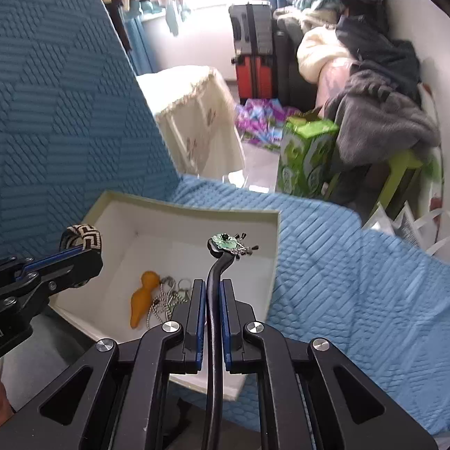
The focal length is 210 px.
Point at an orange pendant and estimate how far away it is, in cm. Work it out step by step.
Location: (142, 301)
Endpoints: (131, 295), (152, 304)
Apparent span = √((152 - 131)² + (304 - 295)²) = 23 px
Physical span ≈ 3.1 cm
Depth = focal length × physical span / apparent span = 210 × 3.1 / 23 = 28.3 cm
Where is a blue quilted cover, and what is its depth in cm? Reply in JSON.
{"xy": [367, 294], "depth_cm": 22.9}
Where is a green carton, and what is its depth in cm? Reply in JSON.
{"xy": [307, 152], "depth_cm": 60.4}
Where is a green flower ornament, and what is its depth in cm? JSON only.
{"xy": [227, 242], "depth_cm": 17.5}
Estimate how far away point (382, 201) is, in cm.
50.2
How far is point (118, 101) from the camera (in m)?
0.245
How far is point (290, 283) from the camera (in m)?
0.267
